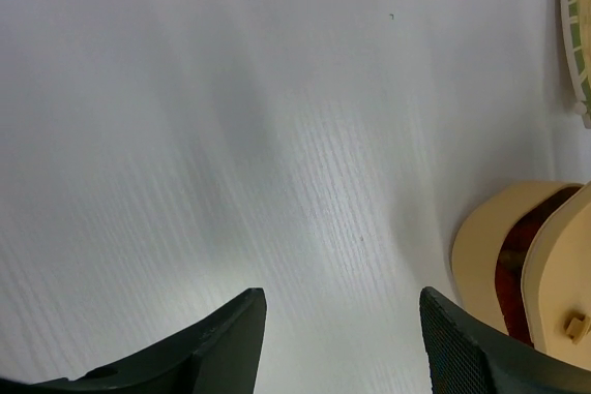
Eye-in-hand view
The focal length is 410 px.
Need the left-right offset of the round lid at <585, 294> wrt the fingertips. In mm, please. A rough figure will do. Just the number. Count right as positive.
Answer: 147
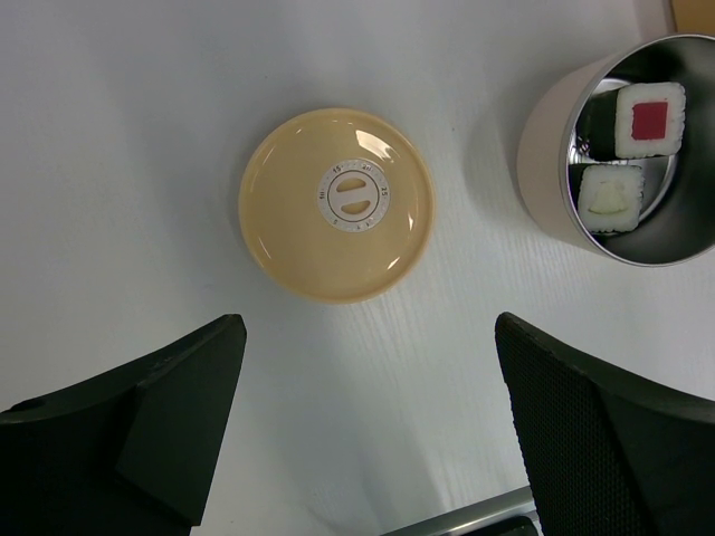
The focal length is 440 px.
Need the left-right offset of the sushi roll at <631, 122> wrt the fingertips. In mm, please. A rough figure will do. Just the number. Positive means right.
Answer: 151
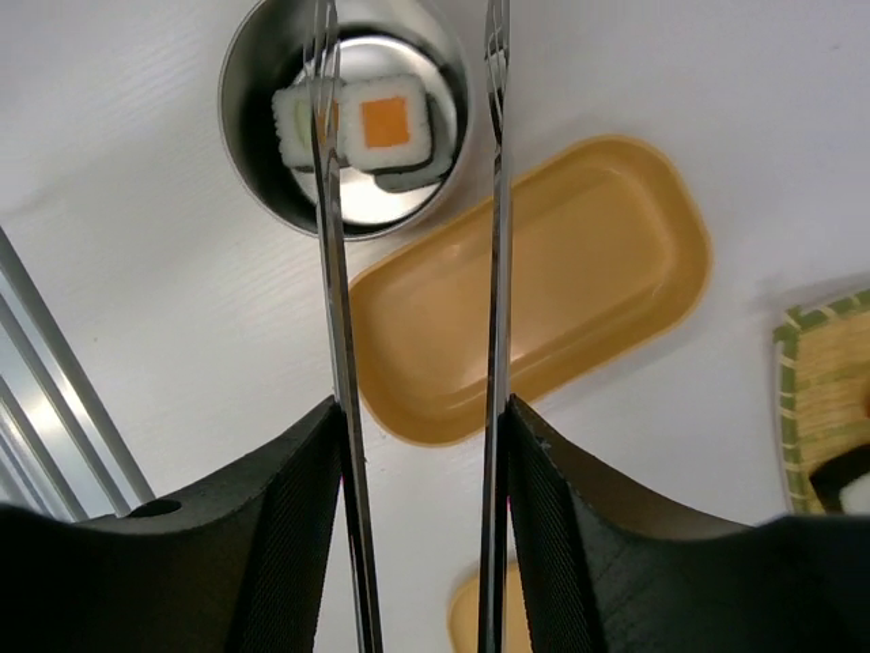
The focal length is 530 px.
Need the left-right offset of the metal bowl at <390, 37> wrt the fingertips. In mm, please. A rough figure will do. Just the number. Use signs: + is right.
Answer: -19
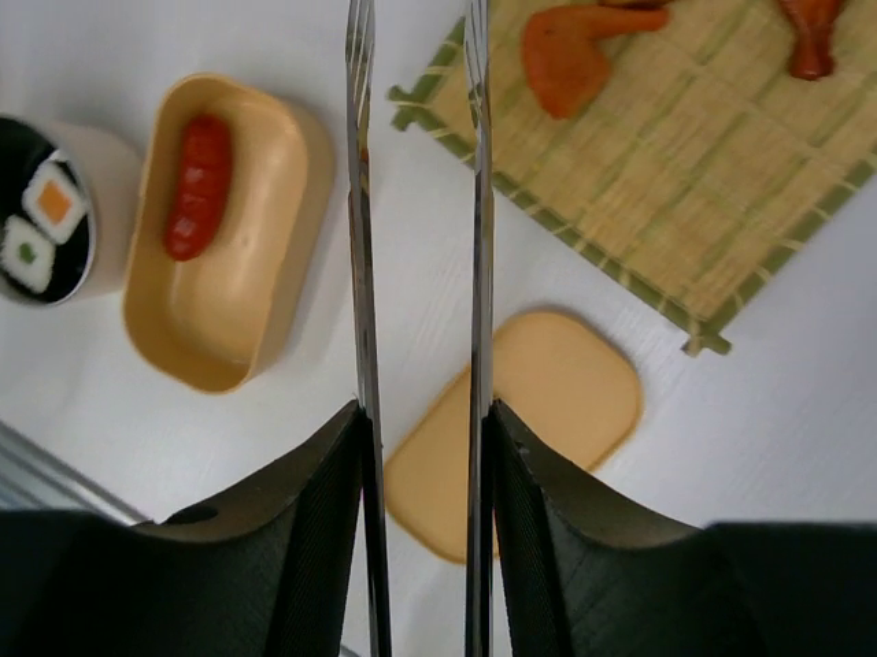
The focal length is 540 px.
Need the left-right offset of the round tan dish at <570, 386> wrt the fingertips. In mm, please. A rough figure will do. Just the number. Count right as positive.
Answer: 83
